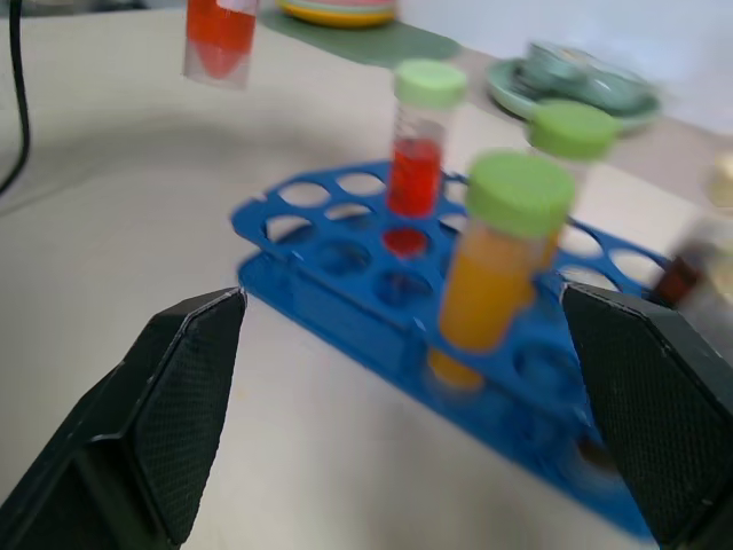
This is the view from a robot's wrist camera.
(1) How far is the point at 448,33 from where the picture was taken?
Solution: 674 millimetres
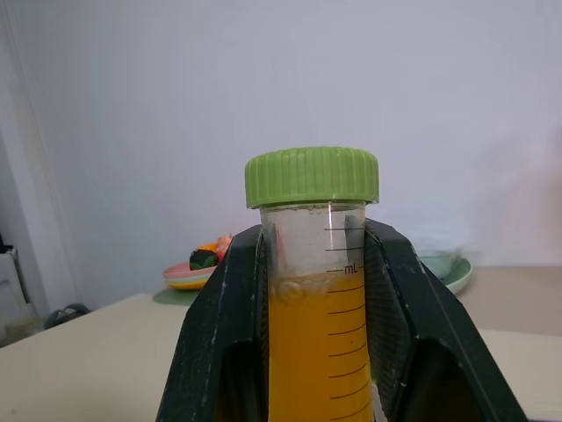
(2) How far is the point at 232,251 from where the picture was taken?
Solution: 83 millimetres
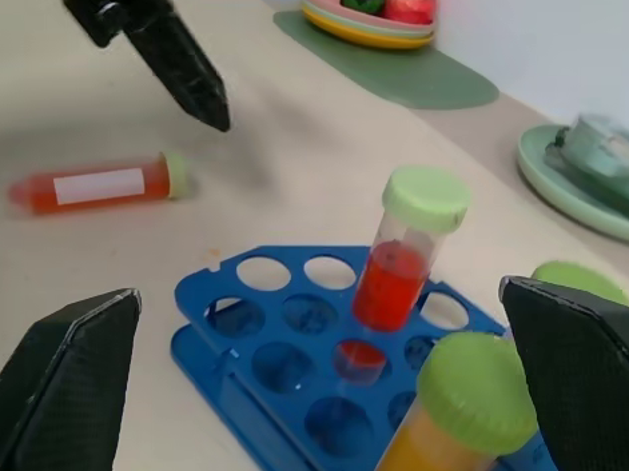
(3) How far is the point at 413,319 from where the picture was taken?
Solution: 262 millimetres
